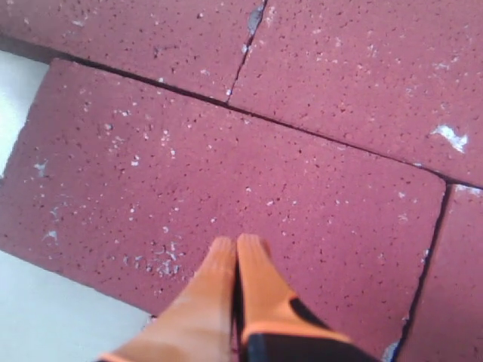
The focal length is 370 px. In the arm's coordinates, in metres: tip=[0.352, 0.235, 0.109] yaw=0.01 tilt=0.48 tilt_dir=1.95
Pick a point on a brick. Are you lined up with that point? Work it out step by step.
Brick: pixel (445, 333)
Where the gripper would land: (263, 239)
Gap right in the image ≈ 0.087 m
Gap up in the image ≈ -0.042 m
Image right, in the arm's axes = (cos(yaw), sin(yaw)) = (cos(0.01), sin(0.01)) = (1.000, 0.010)
Image up, in the arm's axes = (-sin(yaw), cos(yaw)) = (-0.010, 1.000)
Move = gap right × image right + gap up × image up = 0.087 × (1.000, 0.010) + (-0.042) × (-0.010, 1.000) = (0.087, -0.041) m
New position = tip + move = (0.352, 0.235) + (0.087, -0.041) = (0.439, 0.194) m
Distance to move = √(0.087² + (-0.041)²) = 0.096 m
Lined up (within 0.02 m)? 0.096 ≥ 0.02, so no
